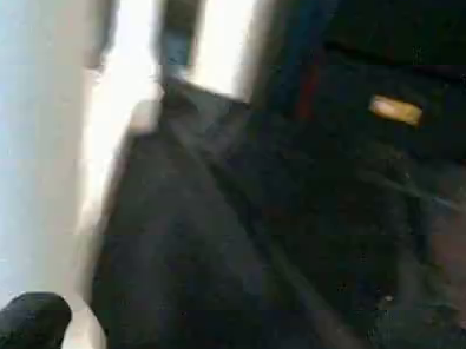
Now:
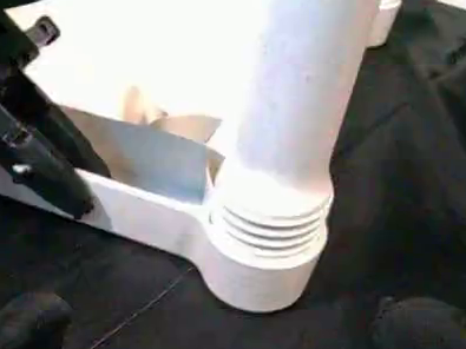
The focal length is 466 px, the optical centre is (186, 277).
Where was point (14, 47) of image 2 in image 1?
out of view
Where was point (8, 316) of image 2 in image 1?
on the gripper
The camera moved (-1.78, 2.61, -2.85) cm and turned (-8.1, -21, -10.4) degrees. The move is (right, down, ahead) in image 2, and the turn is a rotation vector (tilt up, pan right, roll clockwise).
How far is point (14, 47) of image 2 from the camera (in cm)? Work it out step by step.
In image 1: out of view, so can't triangulate
Depth ~ 22.1 cm
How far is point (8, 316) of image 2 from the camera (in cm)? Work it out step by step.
In image 1: it moves with the camera, so can't triangulate
Depth ~ 8.2 cm
